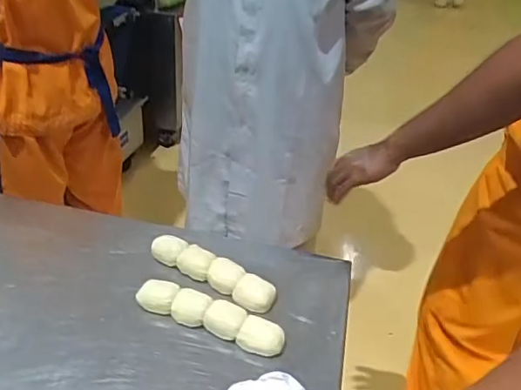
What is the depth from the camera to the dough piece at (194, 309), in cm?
69.1
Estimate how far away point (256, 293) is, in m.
0.704
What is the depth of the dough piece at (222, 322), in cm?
68.0
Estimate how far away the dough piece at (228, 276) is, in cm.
74.0
